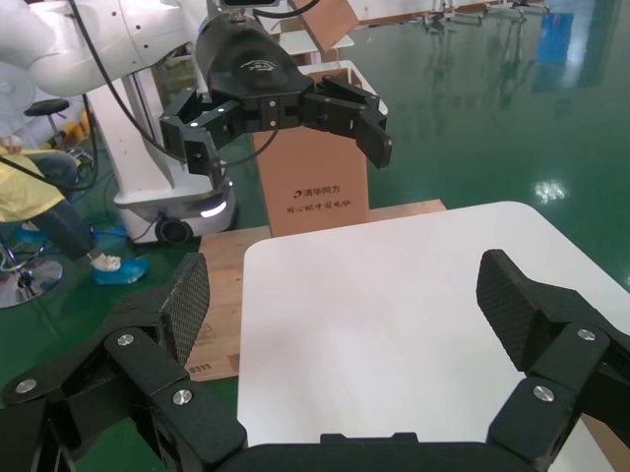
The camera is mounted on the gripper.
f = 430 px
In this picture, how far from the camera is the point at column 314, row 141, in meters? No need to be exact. The depth is 1.23 m.
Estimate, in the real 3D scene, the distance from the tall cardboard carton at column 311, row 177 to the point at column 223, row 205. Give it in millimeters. About 647 mm apart.
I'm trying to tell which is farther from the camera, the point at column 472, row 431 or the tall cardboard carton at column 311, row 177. The tall cardboard carton at column 311, row 177 is further away.
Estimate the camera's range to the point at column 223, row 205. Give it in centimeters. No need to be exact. I'd estimate 182 cm.
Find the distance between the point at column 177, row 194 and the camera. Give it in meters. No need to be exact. 1.71 m, roughly.
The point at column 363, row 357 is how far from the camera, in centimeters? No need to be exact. It's roughly 52 cm from the lens.
